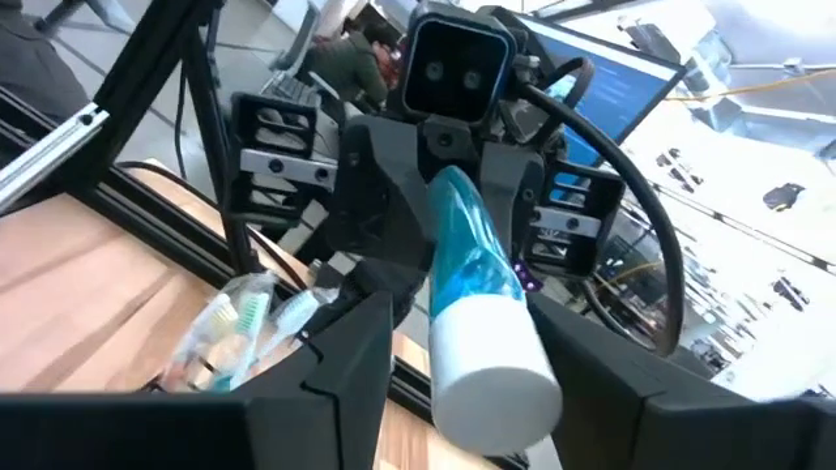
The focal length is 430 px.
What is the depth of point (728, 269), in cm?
453.9
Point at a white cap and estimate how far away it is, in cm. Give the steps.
Location: (498, 397)
Edges: (431, 377), (551, 372)
Size in the image = sqrt((551 - 431)^2 + (377 - 372)^2) = 120 px
Physical size ≈ 2.1 cm
Distance = focal length * physical size / size in the image = 430 * 2.1 / 120 = 7.5 cm
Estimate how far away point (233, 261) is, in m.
0.511
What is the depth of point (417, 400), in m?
0.621
